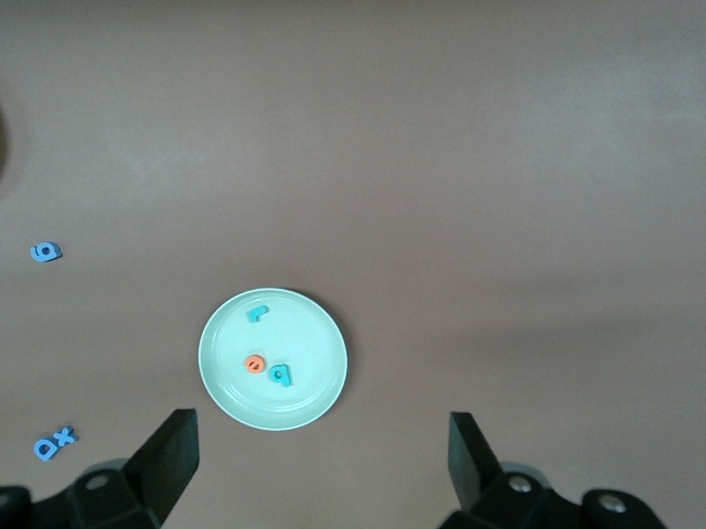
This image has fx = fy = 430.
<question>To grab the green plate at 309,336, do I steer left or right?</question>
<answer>Left.</answer>
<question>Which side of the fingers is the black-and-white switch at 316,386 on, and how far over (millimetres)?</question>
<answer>I don't see the black-and-white switch anywhere in the frame.</answer>
